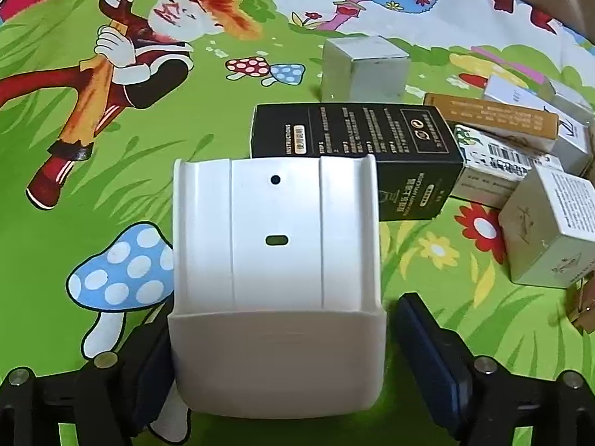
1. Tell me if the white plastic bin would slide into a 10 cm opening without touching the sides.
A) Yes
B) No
A
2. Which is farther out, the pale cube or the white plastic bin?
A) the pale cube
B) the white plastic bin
A
